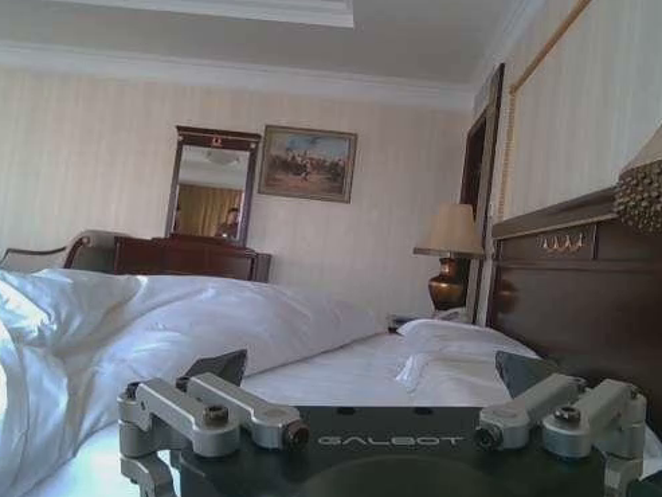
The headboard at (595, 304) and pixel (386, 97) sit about 3.4 m from each other.
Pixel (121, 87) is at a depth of 4.7 m.
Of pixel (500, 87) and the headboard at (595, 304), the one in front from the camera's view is the headboard at (595, 304).
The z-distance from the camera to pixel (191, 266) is 4.1 m.
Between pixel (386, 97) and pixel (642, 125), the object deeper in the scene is pixel (386, 97).
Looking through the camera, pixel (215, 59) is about 4.5 m away.
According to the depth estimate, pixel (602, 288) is 1.4 m from the camera.
